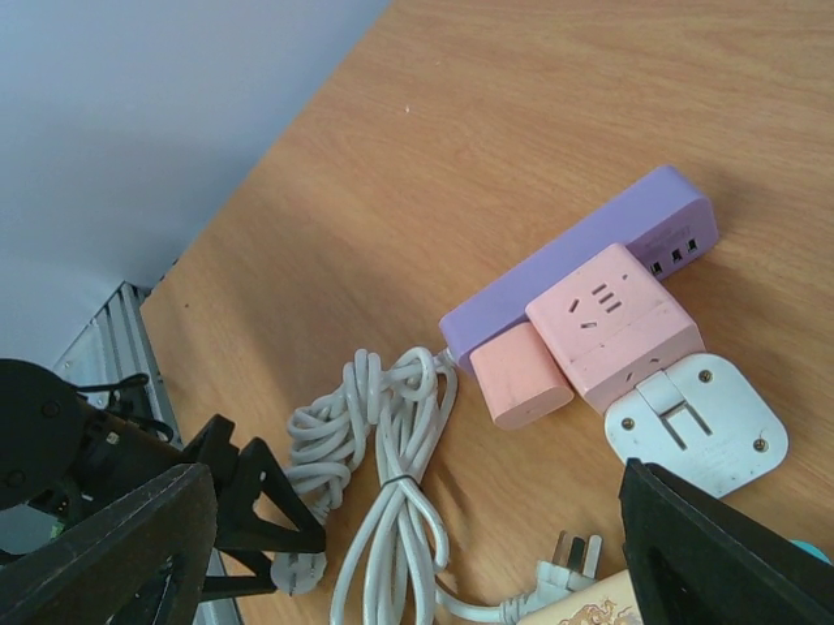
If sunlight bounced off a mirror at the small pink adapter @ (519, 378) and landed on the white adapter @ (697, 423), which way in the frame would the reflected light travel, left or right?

Right

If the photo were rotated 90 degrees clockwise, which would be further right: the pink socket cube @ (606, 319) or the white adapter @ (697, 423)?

The pink socket cube

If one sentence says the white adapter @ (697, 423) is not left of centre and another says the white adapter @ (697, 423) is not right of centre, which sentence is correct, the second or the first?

The first

